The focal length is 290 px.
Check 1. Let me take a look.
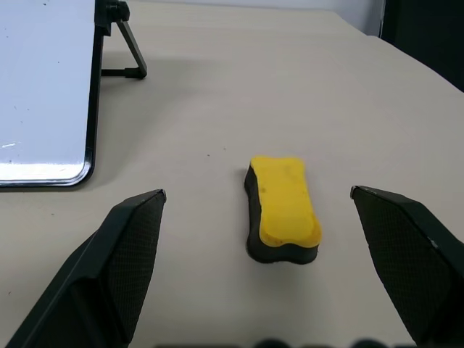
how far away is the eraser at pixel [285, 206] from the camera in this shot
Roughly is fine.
approximately 15 cm
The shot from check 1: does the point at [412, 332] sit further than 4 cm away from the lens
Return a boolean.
true
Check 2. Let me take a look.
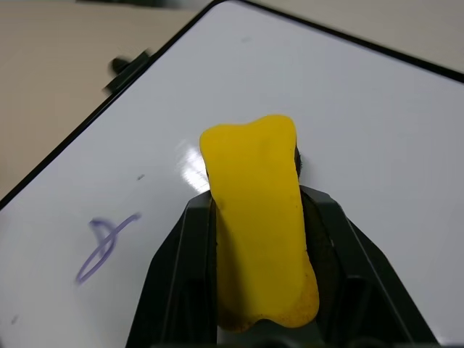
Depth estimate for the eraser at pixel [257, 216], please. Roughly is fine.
approximately 9 cm
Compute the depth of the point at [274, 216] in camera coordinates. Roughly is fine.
approximately 8 cm
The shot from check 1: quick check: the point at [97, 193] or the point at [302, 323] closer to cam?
the point at [302, 323]
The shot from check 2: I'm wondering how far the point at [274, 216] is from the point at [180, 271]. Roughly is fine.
approximately 3 cm
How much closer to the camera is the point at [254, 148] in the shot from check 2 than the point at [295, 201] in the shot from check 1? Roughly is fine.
6 cm
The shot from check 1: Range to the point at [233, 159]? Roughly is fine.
approximately 22 cm
